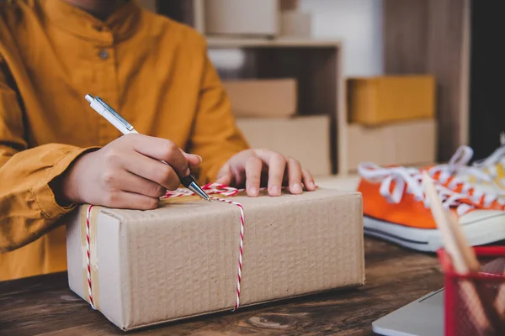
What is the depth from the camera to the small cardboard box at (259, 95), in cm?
236.1
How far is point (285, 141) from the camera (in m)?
2.473
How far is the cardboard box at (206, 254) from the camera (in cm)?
60.9
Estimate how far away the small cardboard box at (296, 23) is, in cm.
258.2
